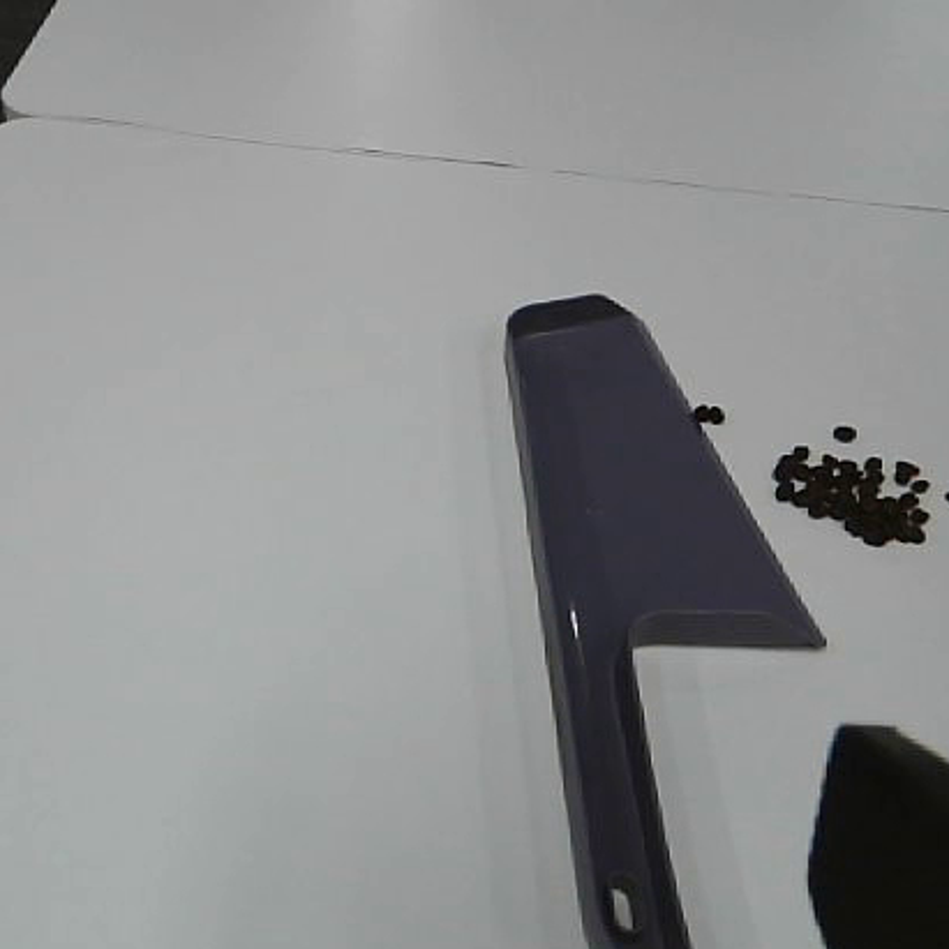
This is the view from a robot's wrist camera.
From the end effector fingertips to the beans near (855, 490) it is 42cm.
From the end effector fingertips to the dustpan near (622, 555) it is 34cm.
